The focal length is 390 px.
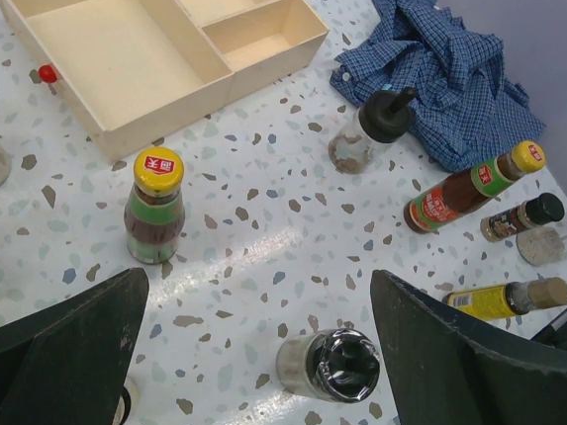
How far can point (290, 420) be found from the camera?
0.407 meters

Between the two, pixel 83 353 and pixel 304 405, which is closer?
pixel 83 353

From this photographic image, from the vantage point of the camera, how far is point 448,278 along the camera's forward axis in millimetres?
539

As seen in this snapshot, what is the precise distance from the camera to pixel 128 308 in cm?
12.6

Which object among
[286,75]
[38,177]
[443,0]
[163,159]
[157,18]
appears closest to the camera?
[163,159]

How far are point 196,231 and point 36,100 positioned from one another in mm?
240

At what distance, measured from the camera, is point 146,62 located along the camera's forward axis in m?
0.498

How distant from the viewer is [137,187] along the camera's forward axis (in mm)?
273

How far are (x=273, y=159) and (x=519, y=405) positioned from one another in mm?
469

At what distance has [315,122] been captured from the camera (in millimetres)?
559

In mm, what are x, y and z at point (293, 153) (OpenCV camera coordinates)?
(13, -80, 528)

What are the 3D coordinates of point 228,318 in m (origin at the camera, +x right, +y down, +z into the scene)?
(-0.061, 0.117, 0.423)

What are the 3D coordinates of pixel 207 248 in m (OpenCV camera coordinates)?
(-0.088, 0.041, 0.444)

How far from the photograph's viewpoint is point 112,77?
47.5 cm

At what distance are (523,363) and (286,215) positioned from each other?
0.432 metres

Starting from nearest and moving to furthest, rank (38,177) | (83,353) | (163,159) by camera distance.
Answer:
(83,353)
(163,159)
(38,177)

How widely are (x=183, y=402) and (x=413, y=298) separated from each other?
0.348 meters

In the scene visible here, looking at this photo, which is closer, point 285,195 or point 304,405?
point 304,405

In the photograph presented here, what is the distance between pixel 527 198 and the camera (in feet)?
2.132

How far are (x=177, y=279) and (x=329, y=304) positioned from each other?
0.595 ft

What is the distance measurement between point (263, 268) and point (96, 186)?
0.692 ft

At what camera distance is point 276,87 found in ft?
1.833

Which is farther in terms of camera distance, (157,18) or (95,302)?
(157,18)
